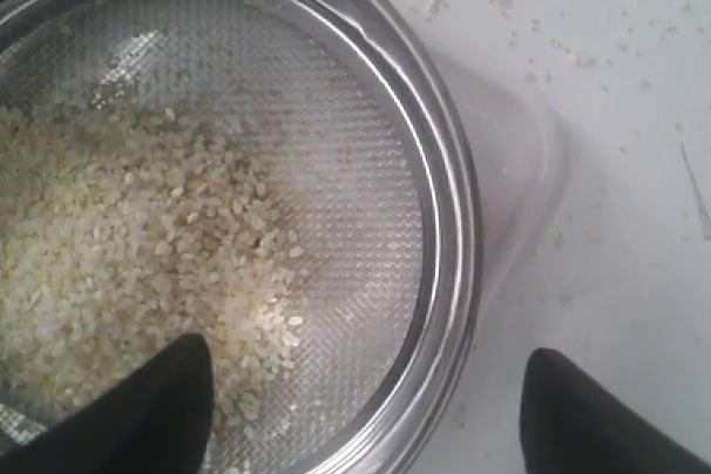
### Give the lateral move that would center the gripper on the tray at (x=522, y=177).
Right 2.3 in.

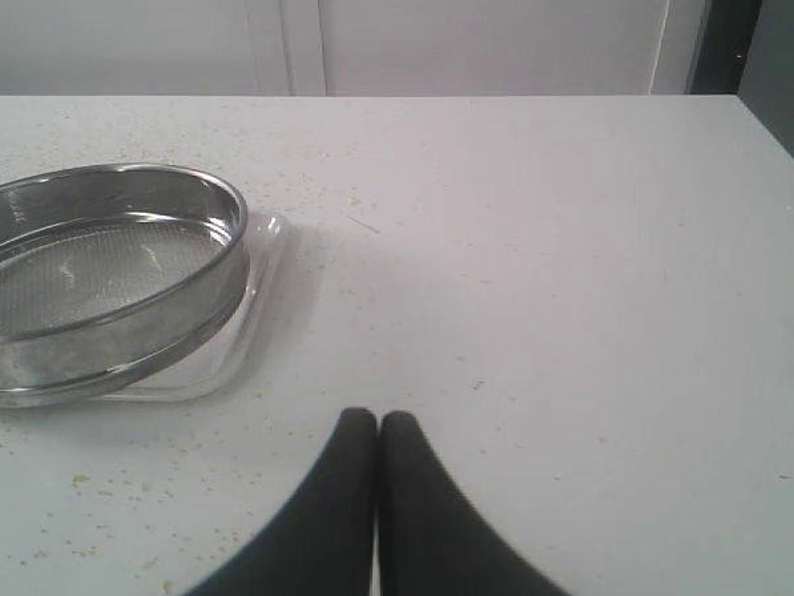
### Give the lateral move that would center the gripper on the sieve at (x=100, y=278).
Left 7.3 in.

